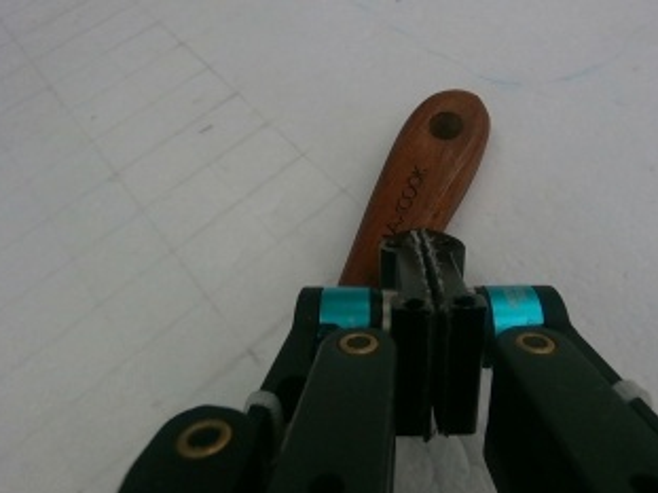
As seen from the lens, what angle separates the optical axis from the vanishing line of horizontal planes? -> About 60 deg.
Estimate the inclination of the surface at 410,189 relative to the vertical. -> About 70 deg.
